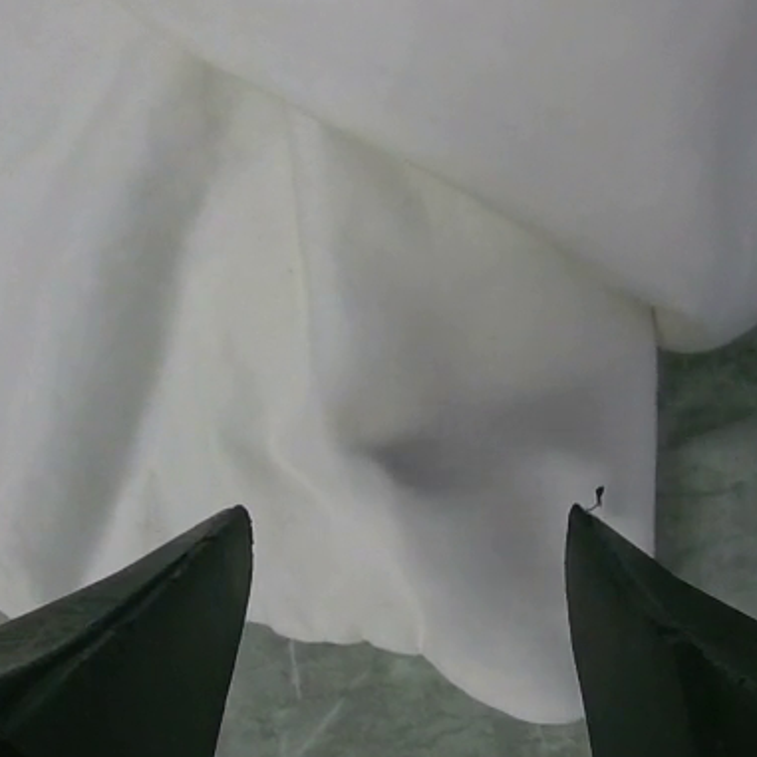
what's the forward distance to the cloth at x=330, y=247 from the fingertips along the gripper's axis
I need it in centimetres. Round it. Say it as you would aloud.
four centimetres
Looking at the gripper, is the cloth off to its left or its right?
left
